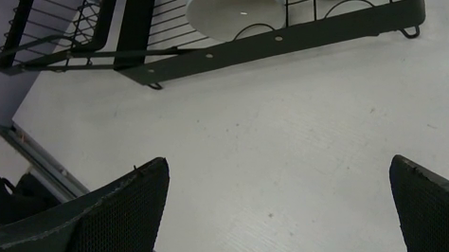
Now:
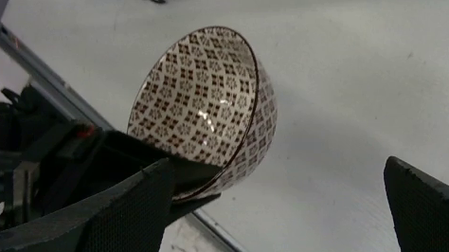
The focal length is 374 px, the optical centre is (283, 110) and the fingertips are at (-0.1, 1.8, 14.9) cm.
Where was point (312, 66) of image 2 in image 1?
[288, 129]
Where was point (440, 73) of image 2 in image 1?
[399, 122]
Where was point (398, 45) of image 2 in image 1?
[361, 103]
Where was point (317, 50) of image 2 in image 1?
[293, 115]
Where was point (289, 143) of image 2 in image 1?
[271, 201]
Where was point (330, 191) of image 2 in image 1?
[311, 244]
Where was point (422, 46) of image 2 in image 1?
[381, 102]
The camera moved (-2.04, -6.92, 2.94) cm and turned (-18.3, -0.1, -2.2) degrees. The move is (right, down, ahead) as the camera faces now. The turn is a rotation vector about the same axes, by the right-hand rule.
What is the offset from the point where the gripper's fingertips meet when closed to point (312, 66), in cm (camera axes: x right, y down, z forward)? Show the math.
In image 1: (288, 129)
Lens distortion: small
Corrected for the turn = (288, 129) rotated by (18.3, 0.1, 2.2) degrees = (290, 7)
Disparity in y = 7 − 66 = -59 px
Pixels from centre = 7 − 110 = -103 px
Depth = (focal length × move down − pixels from centre × move ahead) ÷ disparity = (374 × (-6.92) − (-103) × 2.94) ÷ (-59) = (-2588.08 − (-302.82)) ÷ (-59) = -2285.26 ÷ (-59) = 38.7 cm
Right of the camera = (x − centre x) × depth ÷ focal length = (312 − 283) × 38.7 ÷ 374 = 3.0 cm
Down from the camera = (y − centre y) × depth ÷ focal length = (66 − 110) × 38.7 ÷ 374 = -4.6 cm
From the fingertips = (right, down, depth) − fingertips = (3.0, -4.6, 38.7) − (-0.1, 1.8, 14.9) = (3.1, -6.4, 23.8) cm
Between the fingers? no
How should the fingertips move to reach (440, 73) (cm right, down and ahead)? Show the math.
In image 1: (399, 122)
Lens distortion: small
Corrected for the turn = (399, 122) rotated by (18.3, 0.1, 2.2) degrees = (406, 4)
Disparity in y = 4 − 73 = -69 px
Pixels from centre = 4 − 110 = -106 px
Depth = (focal length × move down − pixels from centre × move ahead) ÷ disparity = (374 × (-6.92) − (-106) × 2.94) ÷ (-69) = (-2588.08 − (-311.64)) ÷ (-69) = -2276.44 ÷ (-69) = 33.0 cm
Right of the camera = (x − centre x) × depth ÷ focal length = (440 − 283) × 33.0 ÷ 374 = 13.9 cm
Down from the camera = (y − centre y) × depth ÷ focal length = (73 − 110) × 33.0 ÷ 374 = -3.3 cm
From the fingertips = (right, down, depth) − fingertips = (13.9, -3.3, 33.0) − (-0.1, 1.8, 14.9) = (14.0, -5.1, 18.1) cm
Between the fingers? no
